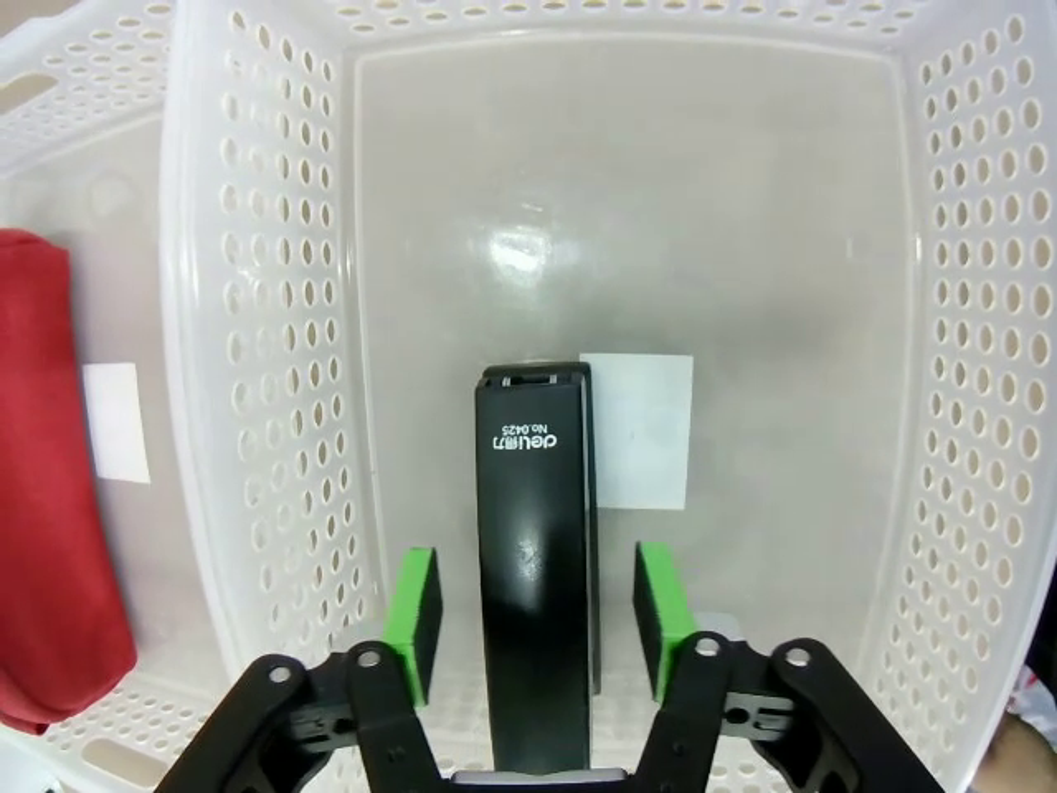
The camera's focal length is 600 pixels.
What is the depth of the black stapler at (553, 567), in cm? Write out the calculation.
True size ~ 3.0 cm
Edge pixels: (479, 571), (596, 565)
Size in pixels = sqrt((596 - 479)**2 + (571 - 565)**2) = 117 px
Distance from the camera = focal length * true size / size in pixels = 600 * 3.0 / 117 = 15.4 cm
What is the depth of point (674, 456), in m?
0.187
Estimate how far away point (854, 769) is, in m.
0.066
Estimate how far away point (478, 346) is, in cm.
18.8
